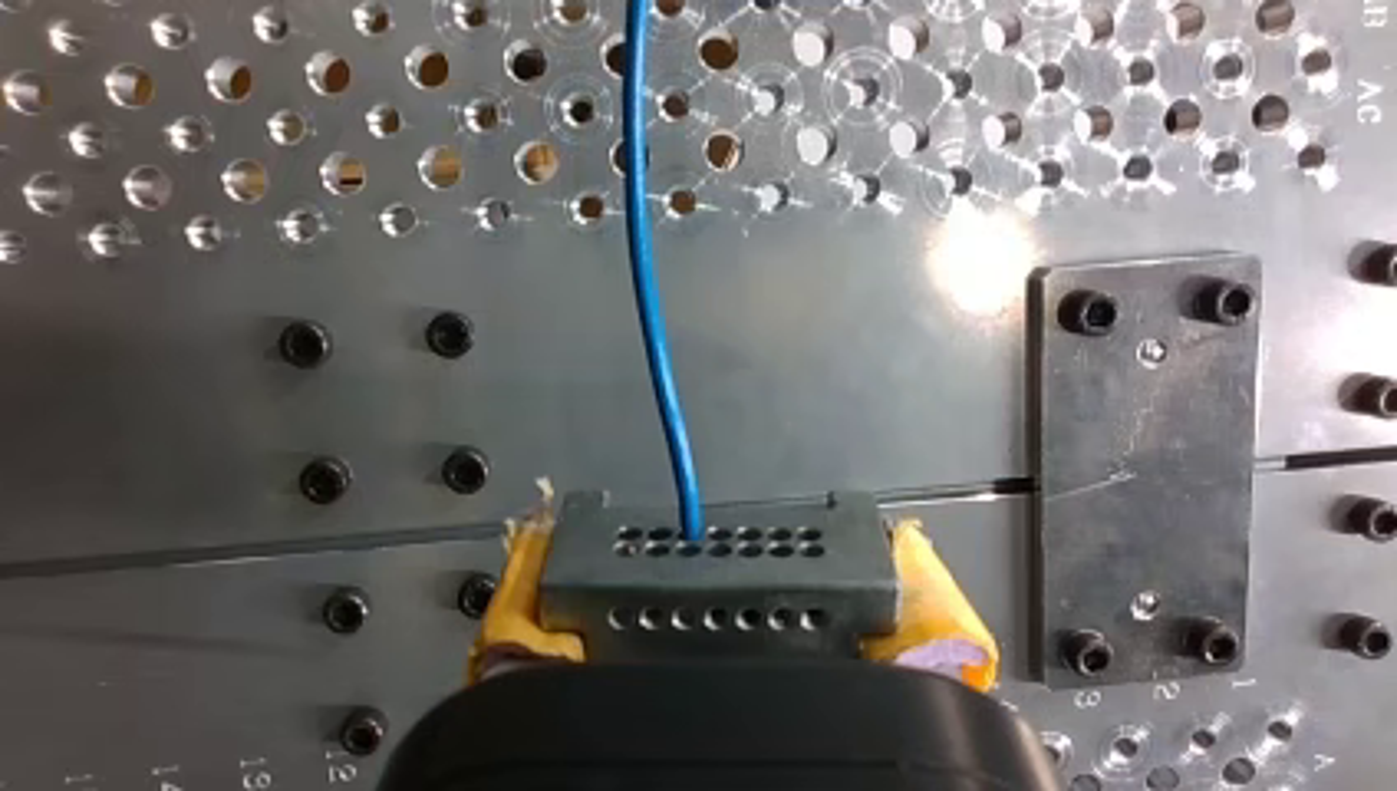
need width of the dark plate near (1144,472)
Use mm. Just about 51 mm.
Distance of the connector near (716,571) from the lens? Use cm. The connector near (716,571) sits about 11.1 cm away.
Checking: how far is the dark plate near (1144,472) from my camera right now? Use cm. Close to 22.8 cm.
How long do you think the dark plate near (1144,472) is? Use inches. Approximately 3.9 in.
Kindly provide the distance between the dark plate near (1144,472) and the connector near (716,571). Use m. Around 0.154 m.
